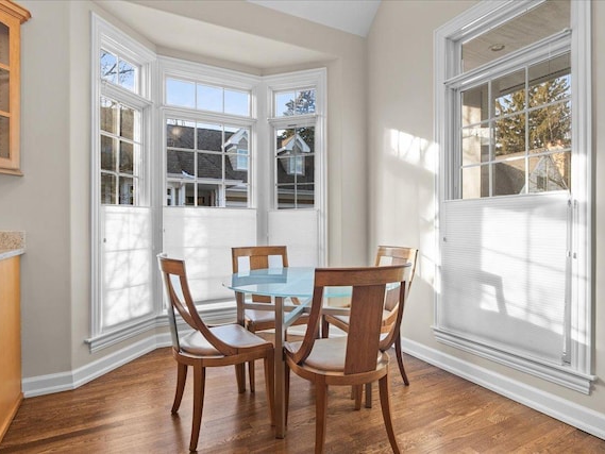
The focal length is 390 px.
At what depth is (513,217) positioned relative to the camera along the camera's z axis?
252cm

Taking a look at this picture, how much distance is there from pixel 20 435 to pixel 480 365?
112 inches

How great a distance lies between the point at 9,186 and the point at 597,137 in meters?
3.53

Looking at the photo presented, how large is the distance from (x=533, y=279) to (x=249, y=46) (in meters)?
3.00

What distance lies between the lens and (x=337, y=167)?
3.85 metres

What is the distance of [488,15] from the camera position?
2.69m

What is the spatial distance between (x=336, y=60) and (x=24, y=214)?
9.62 ft

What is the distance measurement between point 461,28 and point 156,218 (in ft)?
9.76

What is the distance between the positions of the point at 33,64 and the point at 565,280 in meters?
3.60

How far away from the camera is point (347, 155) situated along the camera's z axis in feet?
12.6

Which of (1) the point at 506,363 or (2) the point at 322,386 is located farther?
(1) the point at 506,363

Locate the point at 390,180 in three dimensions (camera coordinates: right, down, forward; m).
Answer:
(0.82, -0.43, 3.62)

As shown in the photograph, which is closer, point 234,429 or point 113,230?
point 234,429

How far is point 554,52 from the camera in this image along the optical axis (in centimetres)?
234

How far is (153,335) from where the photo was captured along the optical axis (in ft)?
11.9

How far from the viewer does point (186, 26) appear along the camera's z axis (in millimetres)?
3285

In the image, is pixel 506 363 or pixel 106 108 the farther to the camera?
pixel 106 108

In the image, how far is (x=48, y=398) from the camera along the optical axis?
2.62 m

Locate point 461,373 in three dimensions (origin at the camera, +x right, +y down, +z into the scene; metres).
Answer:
(1.18, 1.08, 2.88)

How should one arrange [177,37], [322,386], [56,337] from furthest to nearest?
[177,37]
[56,337]
[322,386]

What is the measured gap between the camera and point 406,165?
3429 millimetres

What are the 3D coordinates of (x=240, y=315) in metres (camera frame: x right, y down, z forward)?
(-0.43, 0.62, 2.76)

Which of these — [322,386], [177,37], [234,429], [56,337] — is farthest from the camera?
[177,37]
